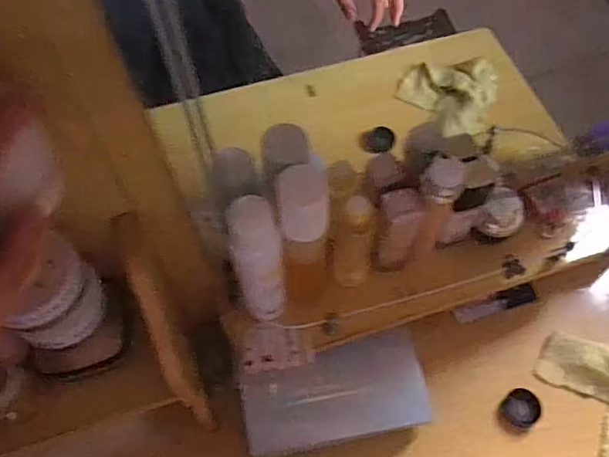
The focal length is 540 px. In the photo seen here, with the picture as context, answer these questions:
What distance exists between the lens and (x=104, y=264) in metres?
0.430

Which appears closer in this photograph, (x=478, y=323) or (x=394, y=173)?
(x=394, y=173)

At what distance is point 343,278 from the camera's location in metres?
0.548

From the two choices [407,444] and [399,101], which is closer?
[407,444]

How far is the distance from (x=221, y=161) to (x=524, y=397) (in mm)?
418

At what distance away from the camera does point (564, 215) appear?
1.953 feet

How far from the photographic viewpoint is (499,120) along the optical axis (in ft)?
2.595

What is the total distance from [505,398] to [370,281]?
0.206 meters

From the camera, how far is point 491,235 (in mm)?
564

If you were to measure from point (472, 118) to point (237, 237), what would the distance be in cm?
48.6

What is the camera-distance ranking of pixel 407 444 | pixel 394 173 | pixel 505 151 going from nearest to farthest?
1. pixel 394 173
2. pixel 407 444
3. pixel 505 151

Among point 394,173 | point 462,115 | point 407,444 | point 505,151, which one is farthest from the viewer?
point 462,115

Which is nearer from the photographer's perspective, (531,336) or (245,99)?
(531,336)

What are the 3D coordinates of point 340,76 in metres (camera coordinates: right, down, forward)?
(0.056, -0.240, 0.857)

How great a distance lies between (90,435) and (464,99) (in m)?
0.652

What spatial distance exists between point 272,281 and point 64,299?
0.565 feet

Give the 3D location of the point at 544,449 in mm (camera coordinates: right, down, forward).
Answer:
(252, 233, 573)

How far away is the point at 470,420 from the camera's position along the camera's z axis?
58.2cm

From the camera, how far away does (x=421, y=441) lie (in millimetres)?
570

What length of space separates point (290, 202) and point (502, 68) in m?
0.571

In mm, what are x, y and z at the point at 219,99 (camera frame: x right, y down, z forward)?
(-124, -189, 796)

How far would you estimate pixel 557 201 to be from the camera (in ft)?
1.971

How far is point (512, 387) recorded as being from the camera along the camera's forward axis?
23.81 inches
